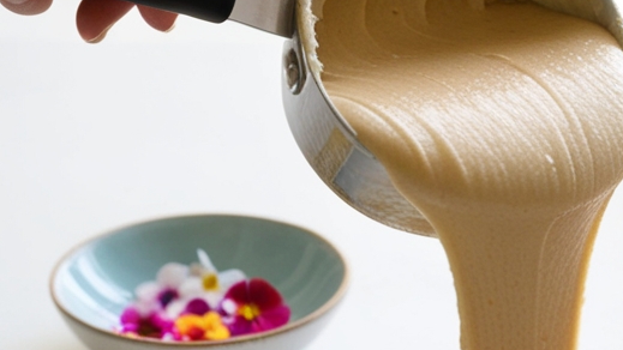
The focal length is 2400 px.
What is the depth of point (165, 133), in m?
1.145
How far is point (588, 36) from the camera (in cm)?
71.3
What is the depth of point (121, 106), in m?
1.175
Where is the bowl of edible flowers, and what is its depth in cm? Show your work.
Pixel: (198, 295)
Edges: (57, 305), (345, 288)
Size in pixels = √((345 − 57)² + (305 − 288)²) = 289 px
True size ≈ 11.2 cm
Distance = focal length × true size / size in pixels = 2400 × 11.2 / 289 = 93.0 cm
